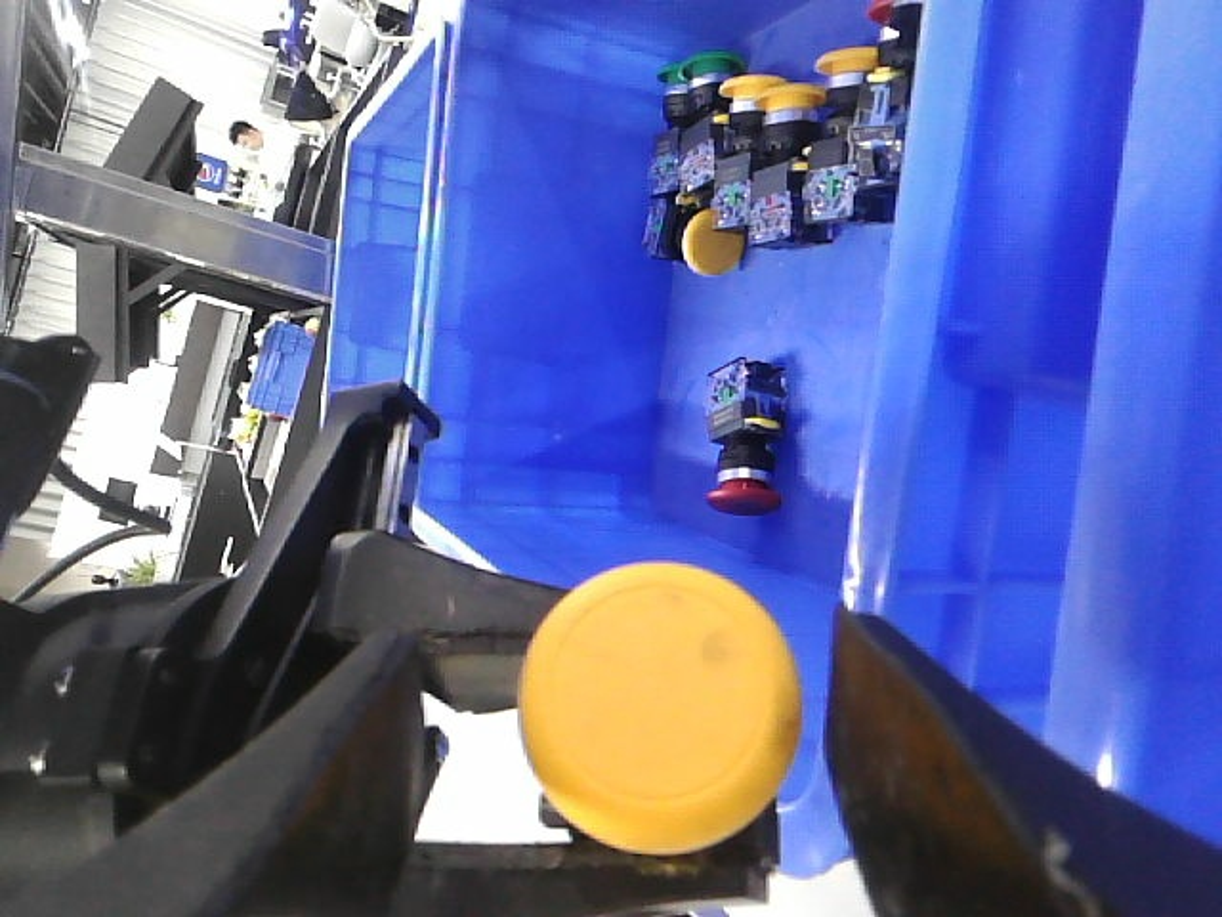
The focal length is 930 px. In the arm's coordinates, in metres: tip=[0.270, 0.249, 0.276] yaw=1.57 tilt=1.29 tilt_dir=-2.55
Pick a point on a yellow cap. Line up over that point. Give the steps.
Yellow cap: pixel (659, 702)
Where the gripper would land: (1029, 744)
Error right in the image ~ 0.014 m, after correcting for the viewing angle (in raw pixels, the point is left of the landing spot)
Error up in the image ~ -0.005 m, after correcting for the viewing angle (in raw pixels, the point is above the landing spot)
Image right, in the arm's axes = (cos(yaw), sin(yaw)) = (cos(1.57), sin(1.57)) = (0.001, 1.000)
Image up, in the arm's axes = (-sin(yaw), cos(yaw)) = (-1.000, 0.001)
Move = error right * image right + error up * image up = 0.014 * (0.001, 1.000) + (-0.005) * (-1.000, 0.001) = (0.005, 0.014) m
Target = tip + move = (0.270, 0.249) + (0.005, 0.014) = (0.275, 0.263) m
Length of the move = sqrt(0.005**2 + 0.014**2) = 0.015 m
Lined up before moving (within 0.02 m)? 0.015 < 0.02, so yes
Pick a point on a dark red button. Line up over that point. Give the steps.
Dark red button: pixel (741, 461)
Where the gripper would land: (1029, 744)
Error right in the image ~ -0.258 m
Error up in the image ~ 0.227 m
Image right, in the arm's axes = (cos(yaw), sin(yaw)) = (cos(1.57), sin(1.57)) = (0.001, 1.000)
Image up, in the arm's axes = (-sin(yaw), cos(yaw)) = (-1.000, 0.001)
Move = error right * image right + error up * image up = -0.258 * (0.001, 1.000) + 0.227 * (-1.000, 0.001) = (-0.227, -0.258) m
Target = tip + move = (0.270, 0.249) + (-0.227, -0.258) = (0.043, -0.009) m
Length of the move = sqrt((-0.227)**2 + (-0.258)**2) = 0.344 m
Lined up before moving (within 0.02 m)? 0.344 >= 0.02, so no
